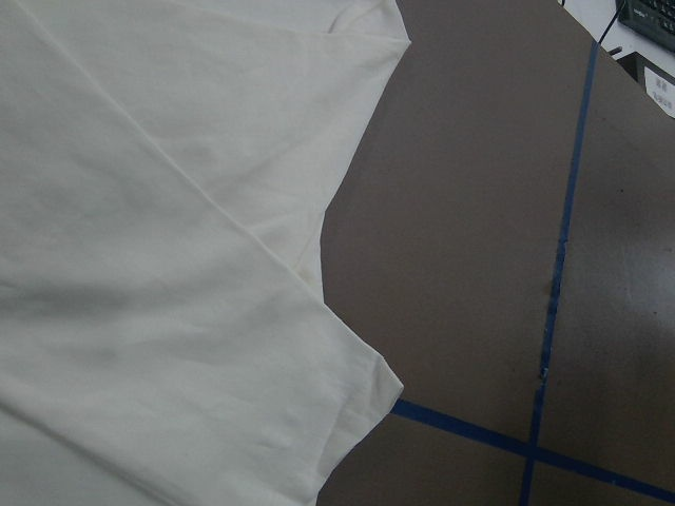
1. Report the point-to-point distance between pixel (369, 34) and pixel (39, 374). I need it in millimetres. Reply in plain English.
Roughly 279 mm.
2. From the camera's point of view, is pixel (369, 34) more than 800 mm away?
No
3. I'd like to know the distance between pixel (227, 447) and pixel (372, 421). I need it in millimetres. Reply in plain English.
Somewhere around 91 mm.
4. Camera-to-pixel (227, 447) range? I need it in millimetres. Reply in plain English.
Estimated at 244 mm.
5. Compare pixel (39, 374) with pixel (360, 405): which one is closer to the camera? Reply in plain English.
pixel (39, 374)
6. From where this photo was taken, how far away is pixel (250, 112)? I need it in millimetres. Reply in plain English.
Estimated at 278 mm.
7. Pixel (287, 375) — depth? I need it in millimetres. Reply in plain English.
I'd say 268 mm.
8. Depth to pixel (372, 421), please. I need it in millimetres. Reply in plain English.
Depth: 294 mm.
